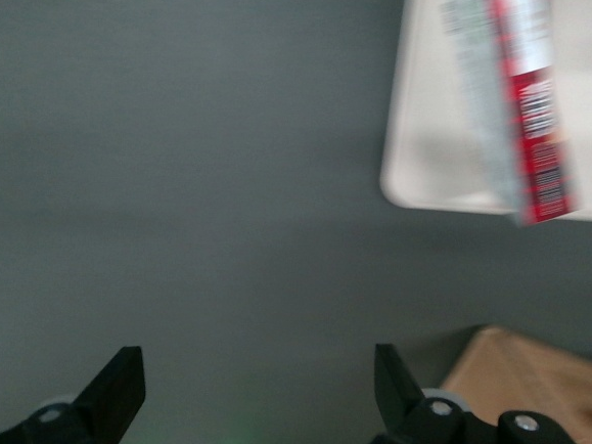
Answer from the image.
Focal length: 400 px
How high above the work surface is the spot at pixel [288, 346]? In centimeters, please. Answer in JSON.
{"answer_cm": 0.0}
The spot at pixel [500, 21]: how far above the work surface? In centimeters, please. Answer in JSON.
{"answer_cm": 9.7}
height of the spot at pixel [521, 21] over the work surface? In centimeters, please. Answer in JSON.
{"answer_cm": 10.1}
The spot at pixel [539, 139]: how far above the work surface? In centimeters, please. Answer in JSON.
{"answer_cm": 9.8}
